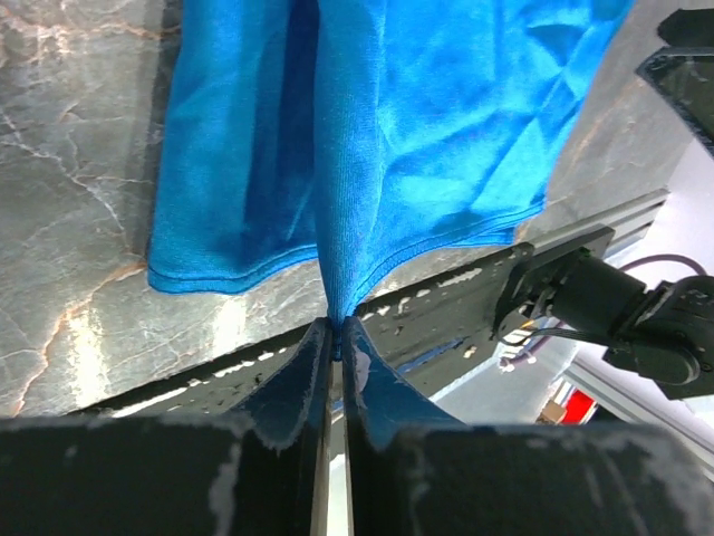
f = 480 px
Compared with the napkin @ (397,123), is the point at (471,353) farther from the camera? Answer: yes
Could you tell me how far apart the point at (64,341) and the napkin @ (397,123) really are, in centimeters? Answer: ~13.2 cm
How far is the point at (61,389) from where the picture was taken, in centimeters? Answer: ~14.1 cm
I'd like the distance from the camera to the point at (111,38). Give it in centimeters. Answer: ~10.4 cm
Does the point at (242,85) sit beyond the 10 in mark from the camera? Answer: no
